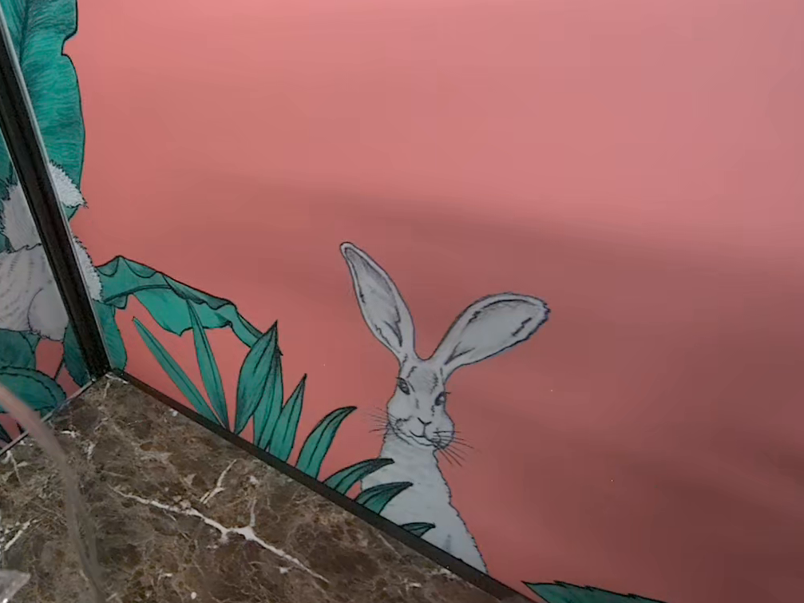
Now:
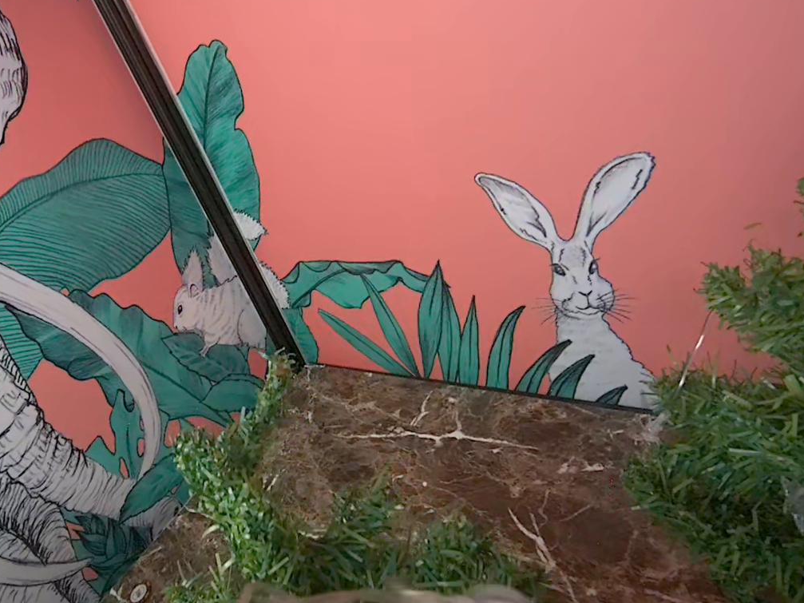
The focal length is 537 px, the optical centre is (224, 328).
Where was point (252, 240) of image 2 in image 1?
[68, 206]
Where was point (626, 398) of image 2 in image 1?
[431, 535]
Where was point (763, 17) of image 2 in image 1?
[746, 201]
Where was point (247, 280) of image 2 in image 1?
[53, 253]
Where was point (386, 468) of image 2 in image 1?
[155, 557]
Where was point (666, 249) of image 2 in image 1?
[524, 414]
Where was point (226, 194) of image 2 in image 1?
[41, 135]
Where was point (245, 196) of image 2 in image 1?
[65, 149]
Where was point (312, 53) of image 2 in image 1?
out of view
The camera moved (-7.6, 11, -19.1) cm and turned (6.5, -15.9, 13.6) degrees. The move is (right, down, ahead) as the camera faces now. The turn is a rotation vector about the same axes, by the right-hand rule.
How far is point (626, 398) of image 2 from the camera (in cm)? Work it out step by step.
Same point in image 1: (431, 535)
Lens distortion: small, but non-square pixels can throw off triangulation
Depth ≈ 65.1 cm
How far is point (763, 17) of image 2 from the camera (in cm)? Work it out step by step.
Same point in image 1: (746, 201)
Lens distortion: small, but non-square pixels can throw off triangulation
Depth ≈ 40.3 cm
